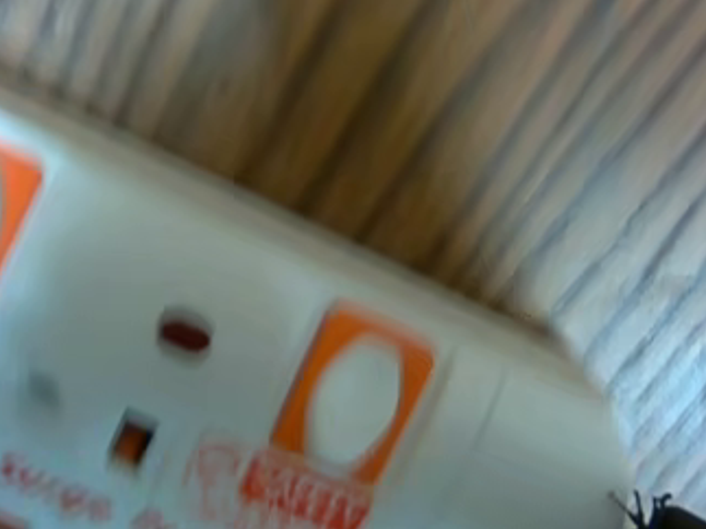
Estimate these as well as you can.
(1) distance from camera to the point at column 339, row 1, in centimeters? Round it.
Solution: Around 10 cm.
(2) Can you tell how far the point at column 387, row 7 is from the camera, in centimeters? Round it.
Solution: Around 10 cm.
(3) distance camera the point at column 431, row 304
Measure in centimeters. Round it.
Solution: Around 10 cm.
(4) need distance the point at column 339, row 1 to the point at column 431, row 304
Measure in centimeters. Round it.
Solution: Around 4 cm.
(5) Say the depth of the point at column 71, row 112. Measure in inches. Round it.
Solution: Around 4 in.
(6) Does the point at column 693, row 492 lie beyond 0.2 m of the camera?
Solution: No.
